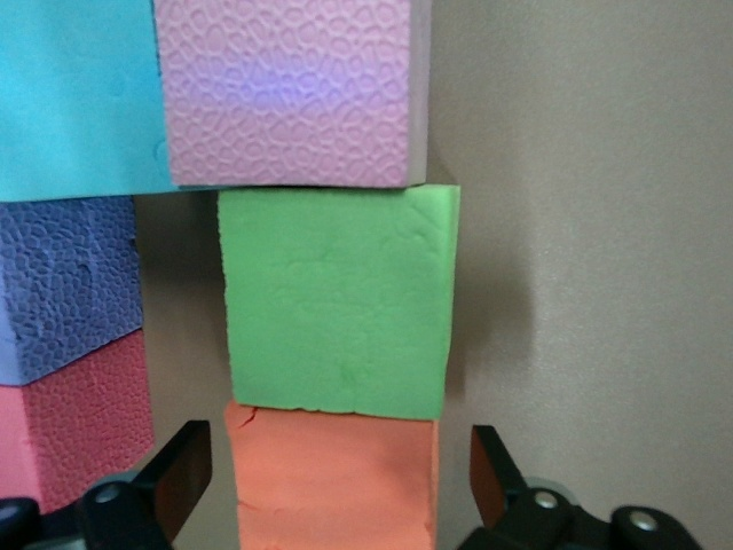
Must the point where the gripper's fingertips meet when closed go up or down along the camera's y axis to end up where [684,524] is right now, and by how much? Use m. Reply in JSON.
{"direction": "down", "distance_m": 0.033}

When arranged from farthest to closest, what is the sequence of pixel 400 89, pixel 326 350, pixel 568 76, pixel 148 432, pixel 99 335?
pixel 148 432 > pixel 99 335 > pixel 568 76 > pixel 326 350 > pixel 400 89

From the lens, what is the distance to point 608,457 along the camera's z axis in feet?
0.562

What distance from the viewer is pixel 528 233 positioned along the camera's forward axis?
0.514ft

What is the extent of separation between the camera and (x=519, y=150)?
0.151m

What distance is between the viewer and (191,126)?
105 millimetres

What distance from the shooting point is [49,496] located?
0.503ft

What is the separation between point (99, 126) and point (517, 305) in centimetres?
14.2

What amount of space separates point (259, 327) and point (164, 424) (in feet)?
0.398

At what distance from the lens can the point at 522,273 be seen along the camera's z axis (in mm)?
160

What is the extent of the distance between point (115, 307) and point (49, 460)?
5.8 cm

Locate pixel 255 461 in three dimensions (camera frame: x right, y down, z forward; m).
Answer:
(-0.034, 0.054, 0.131)

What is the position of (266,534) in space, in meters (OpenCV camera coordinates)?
(-0.032, 0.078, 0.135)

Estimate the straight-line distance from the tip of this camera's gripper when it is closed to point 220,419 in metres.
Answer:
0.067

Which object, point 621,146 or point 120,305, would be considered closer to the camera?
point 621,146

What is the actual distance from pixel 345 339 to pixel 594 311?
0.098 meters

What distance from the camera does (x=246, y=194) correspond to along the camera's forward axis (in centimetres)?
11.0

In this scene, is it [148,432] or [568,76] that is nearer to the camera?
[568,76]

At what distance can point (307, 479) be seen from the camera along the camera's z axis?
0.129 metres

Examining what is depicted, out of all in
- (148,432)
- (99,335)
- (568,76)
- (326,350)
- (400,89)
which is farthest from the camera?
(148,432)

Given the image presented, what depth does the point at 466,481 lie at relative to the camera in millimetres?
185

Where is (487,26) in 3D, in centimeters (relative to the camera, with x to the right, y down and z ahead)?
(3.8, -8.3, 14.4)

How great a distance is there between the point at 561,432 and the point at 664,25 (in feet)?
0.470

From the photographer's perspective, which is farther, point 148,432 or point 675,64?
point 148,432

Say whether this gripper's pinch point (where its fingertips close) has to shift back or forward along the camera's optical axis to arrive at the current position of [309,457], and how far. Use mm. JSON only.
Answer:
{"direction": "back", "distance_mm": 37}

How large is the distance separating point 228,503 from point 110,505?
0.123 meters

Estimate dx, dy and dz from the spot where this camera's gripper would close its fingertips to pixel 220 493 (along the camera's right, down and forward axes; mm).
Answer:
(-61, 39, 45)
